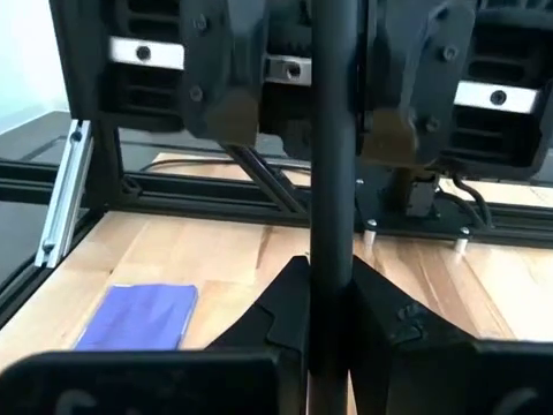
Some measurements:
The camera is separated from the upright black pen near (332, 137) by 8.1 centimetres.
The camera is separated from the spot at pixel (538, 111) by 12.8 centimetres.
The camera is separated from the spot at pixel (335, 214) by 8.4 centimetres.
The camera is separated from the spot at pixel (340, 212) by 8.4 centimetres.
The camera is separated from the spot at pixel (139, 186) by 46.0 centimetres.
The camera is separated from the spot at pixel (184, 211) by 44.2 centimetres.
